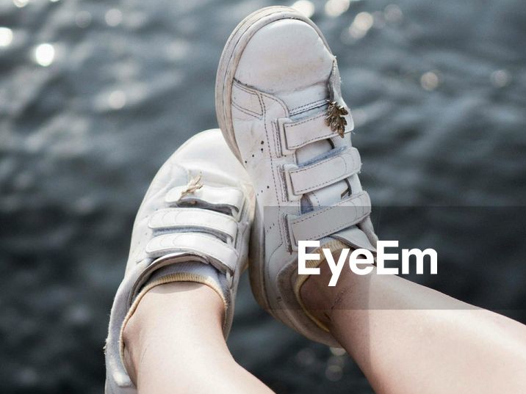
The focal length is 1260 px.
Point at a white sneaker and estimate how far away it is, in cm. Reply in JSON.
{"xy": [292, 153], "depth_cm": 90.7}
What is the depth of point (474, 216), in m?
1.012
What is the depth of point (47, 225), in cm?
101.1
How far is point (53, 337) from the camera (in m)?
0.947
